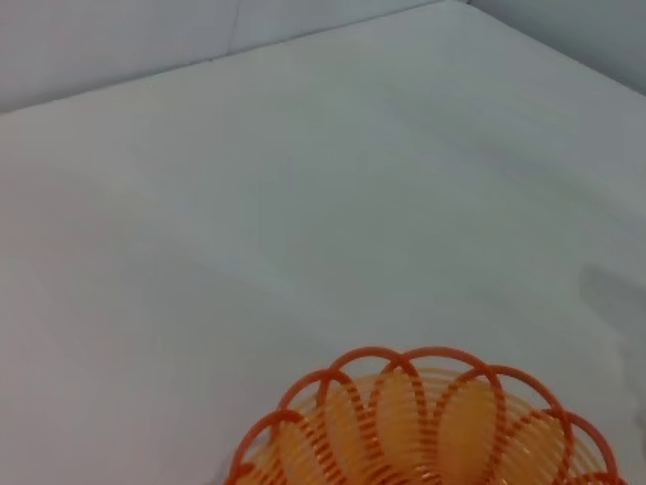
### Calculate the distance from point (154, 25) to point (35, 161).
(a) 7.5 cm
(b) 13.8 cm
b

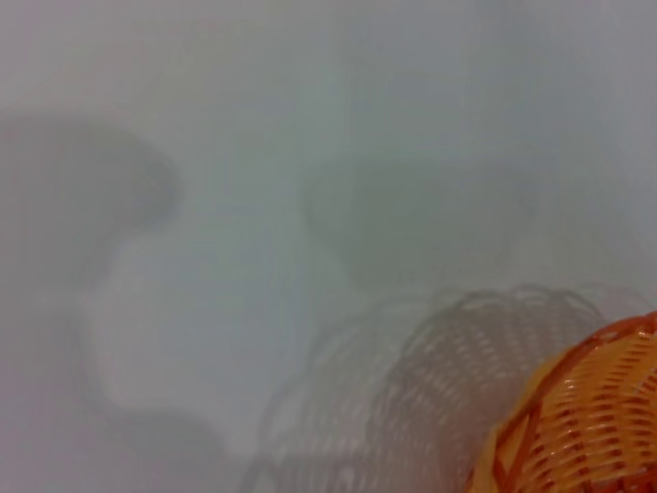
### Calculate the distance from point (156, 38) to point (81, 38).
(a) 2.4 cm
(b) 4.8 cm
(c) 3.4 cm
a

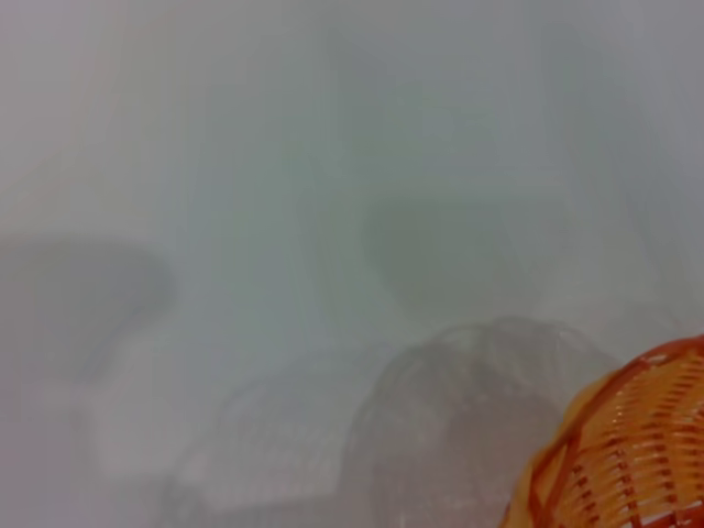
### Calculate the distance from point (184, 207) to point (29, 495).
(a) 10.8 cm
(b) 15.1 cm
a

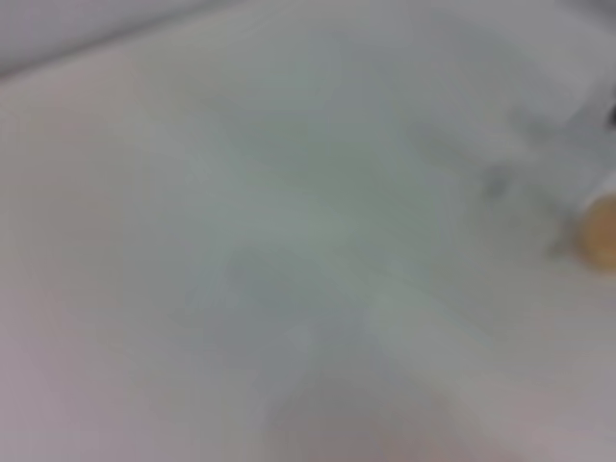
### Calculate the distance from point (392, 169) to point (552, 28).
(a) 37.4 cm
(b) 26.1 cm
a

